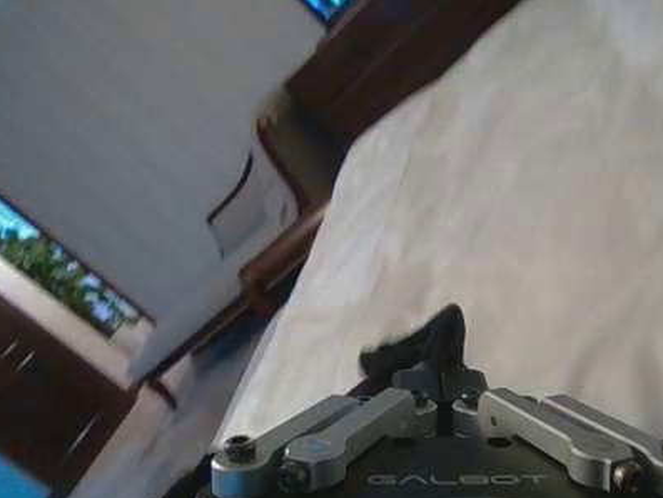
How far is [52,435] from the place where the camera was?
15.304 ft

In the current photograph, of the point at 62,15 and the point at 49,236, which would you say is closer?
the point at 62,15

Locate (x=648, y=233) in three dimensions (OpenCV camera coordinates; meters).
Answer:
(0.226, -0.011, 0.444)

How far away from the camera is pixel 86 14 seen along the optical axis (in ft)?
12.05

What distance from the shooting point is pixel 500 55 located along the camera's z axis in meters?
1.17

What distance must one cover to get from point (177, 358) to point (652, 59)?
11.571ft

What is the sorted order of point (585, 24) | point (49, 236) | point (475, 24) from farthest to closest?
1. point (49, 236)
2. point (475, 24)
3. point (585, 24)

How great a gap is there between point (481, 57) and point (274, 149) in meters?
1.88

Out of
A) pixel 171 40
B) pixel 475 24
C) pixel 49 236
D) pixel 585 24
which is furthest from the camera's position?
pixel 49 236

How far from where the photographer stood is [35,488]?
14.642 feet

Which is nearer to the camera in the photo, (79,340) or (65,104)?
(65,104)

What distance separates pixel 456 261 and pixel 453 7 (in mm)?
2435

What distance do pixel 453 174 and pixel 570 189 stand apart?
0.990 ft

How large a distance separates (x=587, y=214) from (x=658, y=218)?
7.7 centimetres

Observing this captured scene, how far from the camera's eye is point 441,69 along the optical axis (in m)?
2.94

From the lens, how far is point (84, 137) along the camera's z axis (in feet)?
13.29

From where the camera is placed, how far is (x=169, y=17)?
141.24 inches

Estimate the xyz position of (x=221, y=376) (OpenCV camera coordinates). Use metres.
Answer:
(-0.594, 0.699, 3.691)

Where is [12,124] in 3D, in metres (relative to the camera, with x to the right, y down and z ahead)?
(-1.897, -0.750, 4.099)

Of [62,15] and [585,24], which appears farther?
[62,15]

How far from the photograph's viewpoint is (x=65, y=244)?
444.4 cm

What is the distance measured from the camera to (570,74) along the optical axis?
2.577 ft

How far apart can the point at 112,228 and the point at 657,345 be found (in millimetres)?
4258
